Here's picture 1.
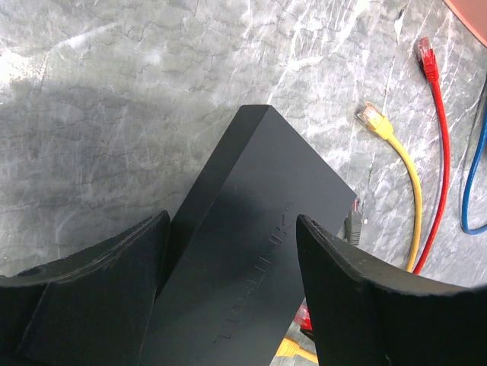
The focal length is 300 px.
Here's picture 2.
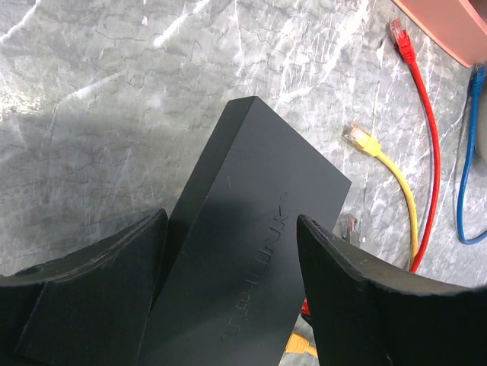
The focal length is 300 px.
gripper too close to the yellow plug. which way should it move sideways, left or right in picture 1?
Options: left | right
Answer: left
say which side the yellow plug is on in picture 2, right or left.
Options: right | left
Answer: right
